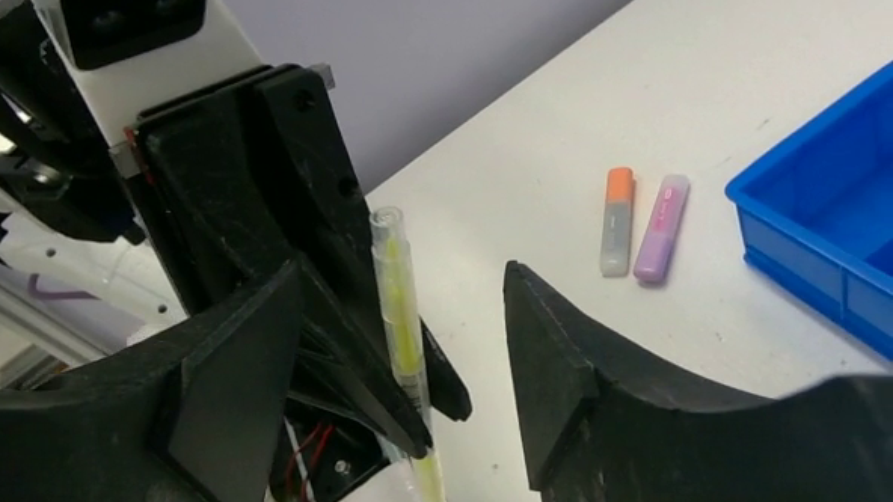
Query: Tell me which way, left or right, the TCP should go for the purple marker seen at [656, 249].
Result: right
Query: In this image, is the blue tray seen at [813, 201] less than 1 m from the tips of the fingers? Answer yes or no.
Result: yes
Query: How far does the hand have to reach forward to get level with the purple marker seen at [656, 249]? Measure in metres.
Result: 0.208
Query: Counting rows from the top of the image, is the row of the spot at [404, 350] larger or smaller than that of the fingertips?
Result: larger
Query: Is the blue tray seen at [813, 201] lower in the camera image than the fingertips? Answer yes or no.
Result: no
